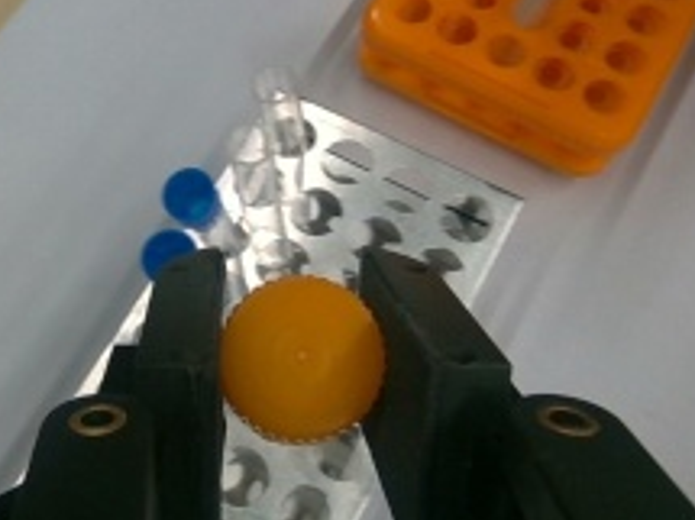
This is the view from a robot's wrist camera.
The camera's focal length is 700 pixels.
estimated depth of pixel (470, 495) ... 0.080 m
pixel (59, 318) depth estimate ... 0.306 m
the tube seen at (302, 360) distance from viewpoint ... 0.087 m
